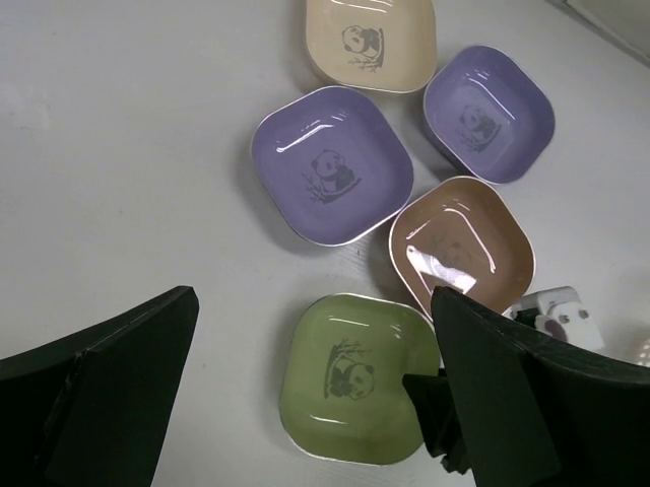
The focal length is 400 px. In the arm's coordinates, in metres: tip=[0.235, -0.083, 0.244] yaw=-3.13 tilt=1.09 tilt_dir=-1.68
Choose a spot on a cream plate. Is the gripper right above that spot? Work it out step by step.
Cream plate: pixel (371, 41)
Spot straight below the gripper: (265, 311)
Gap right in the image ≈ 0.109 m
Gap up in the image ≈ 0.299 m
Image right, in the arm's axes = (cos(yaw), sin(yaw)) = (cos(-3.13), sin(-3.13)) = (-1.000, -0.012)
Image up, in the arm's axes = (-sin(yaw), cos(yaw)) = (0.012, -1.000)
Move = gap right × image right + gap up × image up = 0.109 × (-1.000, -0.012) + 0.299 × (0.012, -1.000) = (-0.105, -0.300) m
Target = tip + move = (0.235, -0.083) + (-0.105, -0.300) = (0.130, -0.383) m
Length of the move = √((-0.105)² + (-0.300)²) = 0.318 m
Lined up (within 0.02 m)? 0.318 ≥ 0.02, so no
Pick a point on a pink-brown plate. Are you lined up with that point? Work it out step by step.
Pink-brown plate: pixel (462, 244)
Spot straight below the gripper: (265, 311)
Gap right in the image ≈ 0.210 m
Gap up in the image ≈ 0.072 m
Image right, in the arm's axes = (cos(yaw), sin(yaw)) = (cos(-3.13), sin(-3.13)) = (-1.000, -0.012)
Image up, in the arm's axes = (-sin(yaw), cos(yaw)) = (0.012, -1.000)
Move = gap right × image right + gap up × image up = 0.210 × (-1.000, -0.012) + 0.072 × (0.012, -1.000) = (-0.209, -0.075) m
Target = tip + move = (0.235, -0.083) + (-0.209, -0.075) = (0.026, -0.158) m
Length of the move = √((-0.209)² + (-0.075)²) = 0.222 m
Lined up (within 0.02 m)? 0.222 ≥ 0.02, so no
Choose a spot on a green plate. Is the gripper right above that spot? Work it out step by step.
Green plate: pixel (356, 376)
Spot straight below the gripper: (265, 311)
Gap right in the image ≈ 0.089 m
Gap up in the image ≈ -0.063 m
Image right, in the arm's axes = (cos(yaw), sin(yaw)) = (cos(-3.13), sin(-3.13)) = (-1.000, -0.012)
Image up, in the arm's axes = (-sin(yaw), cos(yaw)) = (0.012, -1.000)
Move = gap right × image right + gap up × image up = 0.089 × (-1.000, -0.012) + (-0.063) × (0.012, -1.000) = (-0.090, 0.062) m
Target = tip + move = (0.235, -0.083) + (-0.090, 0.062) = (0.145, -0.021) m
Length of the move = √((-0.090)² + 0.062²) = 0.109 m
Lined up (within 0.02 m)? 0.109 ≥ 0.02, so no
